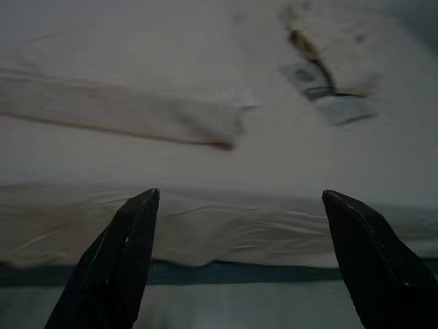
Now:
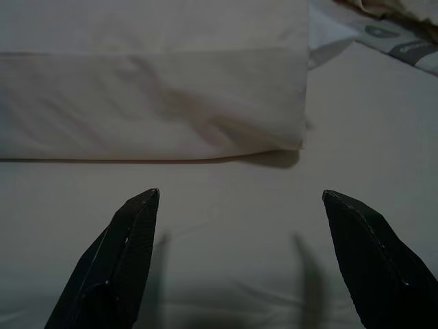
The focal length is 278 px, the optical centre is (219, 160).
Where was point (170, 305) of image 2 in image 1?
[173, 198]
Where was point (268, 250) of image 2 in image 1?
[212, 183]
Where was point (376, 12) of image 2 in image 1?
[309, 57]
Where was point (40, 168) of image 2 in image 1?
[116, 136]
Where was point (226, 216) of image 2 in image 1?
[198, 168]
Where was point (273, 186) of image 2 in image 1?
[219, 159]
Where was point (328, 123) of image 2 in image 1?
[252, 132]
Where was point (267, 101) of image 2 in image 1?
[221, 126]
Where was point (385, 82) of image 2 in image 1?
[291, 112]
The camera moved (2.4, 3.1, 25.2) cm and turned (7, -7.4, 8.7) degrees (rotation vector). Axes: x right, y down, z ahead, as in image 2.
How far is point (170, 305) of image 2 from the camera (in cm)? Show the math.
In image 1: (173, 198)
Lens distortion: small
Corrected for the turn = (173, 198) rotated by (-7, 7.4, -8.7) degrees = (217, 237)
Disparity in y = 237 − 305 = -68 px
Pixels from centre = 237 − 160 = 77 px
Depth = (focal length × move down − pixels from centre × move ahead) ÷ disparity = (278 × 3.1 − 77 × 25.2) ÷ (-68) = (861.8 − 1940.4) ÷ (-68) = -1078.6 ÷ (-68) = 15.9 cm
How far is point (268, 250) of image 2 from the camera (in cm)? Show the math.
In image 1: (212, 183)
Lens distortion: small
Corrected for the turn = (212, 183) rotated by (-7, 7.4, -8.7) degrees = (254, 216)
Disparity in y = 216 − 250 = -34 px
Pixels from centre = 216 − 160 = 56 px
Depth = (focal length × move down − pixels from centre × move ahead) ÷ disparity = (278 × 3.1 − 56 × 25.2) ÷ (-34) = (861.8 − 1411.2) ÷ (-34) = -549.4 ÷ (-34) = 16.2 cm
